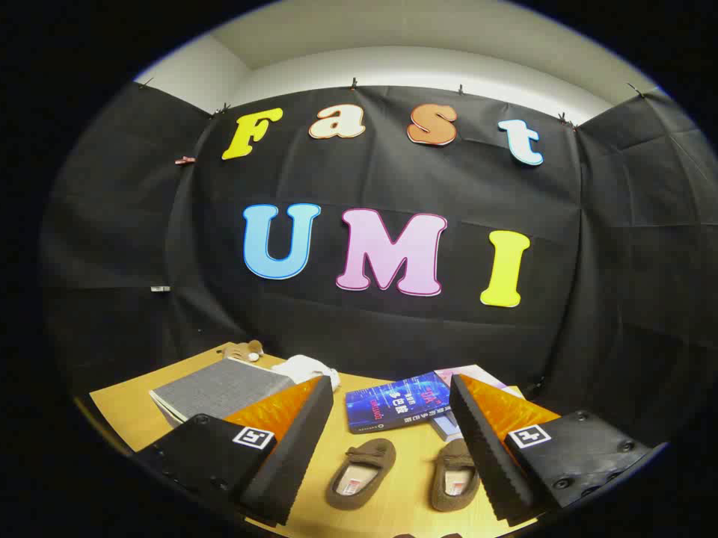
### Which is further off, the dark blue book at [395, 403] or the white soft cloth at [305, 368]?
My answer is the white soft cloth.

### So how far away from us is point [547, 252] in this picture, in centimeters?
73.7 cm or so.

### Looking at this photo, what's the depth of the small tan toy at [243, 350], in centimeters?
It's about 83.4 cm away.

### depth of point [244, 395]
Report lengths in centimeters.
Point [244, 395] sits about 36.8 cm away.

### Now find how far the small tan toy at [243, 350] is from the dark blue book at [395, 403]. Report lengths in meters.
My estimate is 0.630 m.

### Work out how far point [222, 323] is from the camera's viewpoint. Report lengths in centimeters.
Maybe 100.9 cm.

